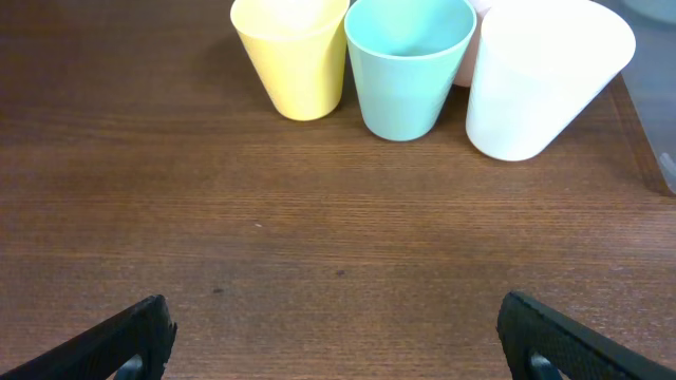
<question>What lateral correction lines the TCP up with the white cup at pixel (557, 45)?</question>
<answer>4.9 in right.</answer>
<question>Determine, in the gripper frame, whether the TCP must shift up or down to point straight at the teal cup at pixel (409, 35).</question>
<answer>Up.</answer>
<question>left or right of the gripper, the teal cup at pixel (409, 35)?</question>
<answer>Right.</answer>
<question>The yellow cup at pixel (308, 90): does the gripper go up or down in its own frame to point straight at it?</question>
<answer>Up.</answer>
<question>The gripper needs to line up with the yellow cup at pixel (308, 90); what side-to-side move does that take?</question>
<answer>0.9 in left.</answer>
